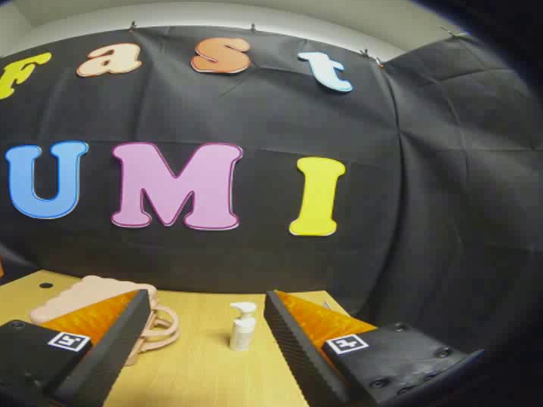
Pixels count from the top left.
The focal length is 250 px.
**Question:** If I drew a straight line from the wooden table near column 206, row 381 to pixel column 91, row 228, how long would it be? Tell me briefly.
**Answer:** Best guess: 23.4 inches.

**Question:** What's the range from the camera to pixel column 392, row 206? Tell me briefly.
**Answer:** About 34.1 inches.

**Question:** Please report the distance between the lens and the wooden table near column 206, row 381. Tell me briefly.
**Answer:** 13.5 inches or so.

